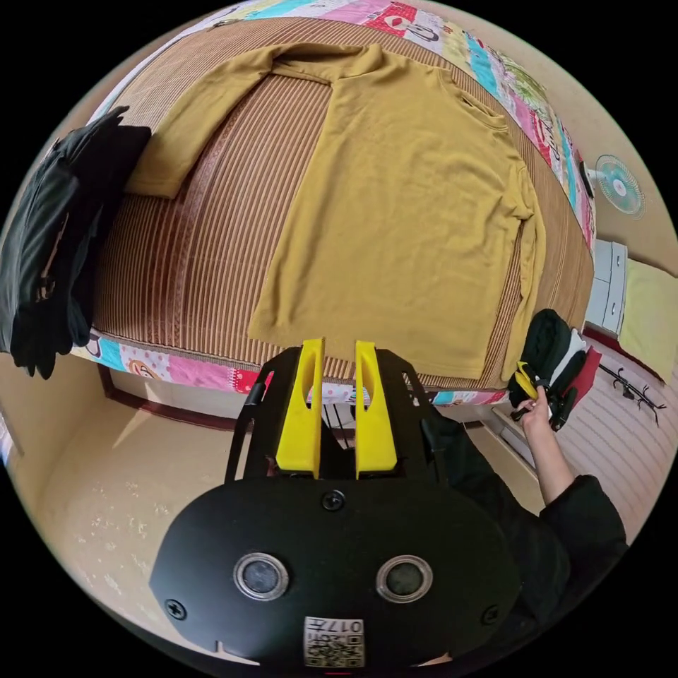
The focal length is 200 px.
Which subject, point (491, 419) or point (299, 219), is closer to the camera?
point (299, 219)

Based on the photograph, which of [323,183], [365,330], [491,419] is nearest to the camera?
[323,183]

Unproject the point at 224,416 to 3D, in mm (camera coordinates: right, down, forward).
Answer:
(-879, 519, 1251)

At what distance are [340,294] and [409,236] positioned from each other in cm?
17.0

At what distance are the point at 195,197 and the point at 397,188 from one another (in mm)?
350

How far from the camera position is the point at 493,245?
37.8 centimetres

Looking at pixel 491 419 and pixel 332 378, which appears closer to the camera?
pixel 332 378

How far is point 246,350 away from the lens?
331 mm

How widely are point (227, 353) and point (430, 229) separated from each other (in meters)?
0.445

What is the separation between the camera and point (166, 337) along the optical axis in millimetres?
286

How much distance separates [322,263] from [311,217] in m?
0.075

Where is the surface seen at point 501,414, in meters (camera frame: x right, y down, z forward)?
(2.323, 1.020, 2.270)

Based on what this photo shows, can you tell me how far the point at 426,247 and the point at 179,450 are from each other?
1.538m

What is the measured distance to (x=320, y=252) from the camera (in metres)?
0.293

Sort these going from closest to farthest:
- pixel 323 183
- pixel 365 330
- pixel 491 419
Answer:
pixel 323 183
pixel 365 330
pixel 491 419

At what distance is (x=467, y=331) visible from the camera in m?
0.435

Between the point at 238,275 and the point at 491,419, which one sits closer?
the point at 238,275

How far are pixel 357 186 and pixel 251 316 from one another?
0.919ft

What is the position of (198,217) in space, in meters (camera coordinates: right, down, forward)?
(-0.241, -0.210, 0.234)

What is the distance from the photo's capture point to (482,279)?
39.9cm

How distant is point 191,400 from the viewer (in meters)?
1.139

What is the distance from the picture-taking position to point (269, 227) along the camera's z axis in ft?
0.904

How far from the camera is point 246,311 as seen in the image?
31.1 centimetres
